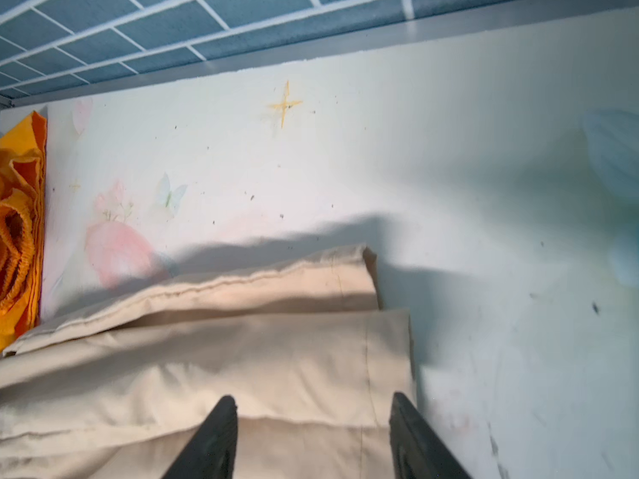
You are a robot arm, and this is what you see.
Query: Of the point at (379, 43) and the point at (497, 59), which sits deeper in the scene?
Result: The point at (379, 43) is deeper.
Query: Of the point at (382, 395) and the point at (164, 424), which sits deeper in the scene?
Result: The point at (164, 424) is deeper.
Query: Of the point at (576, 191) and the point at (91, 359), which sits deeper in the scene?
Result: The point at (91, 359) is deeper.
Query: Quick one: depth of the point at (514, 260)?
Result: 16.4 centimetres from the camera.
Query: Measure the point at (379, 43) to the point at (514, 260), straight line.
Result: Approximately 16.6 centimetres.
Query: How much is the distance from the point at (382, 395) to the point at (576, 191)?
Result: My estimate is 14.2 centimetres.
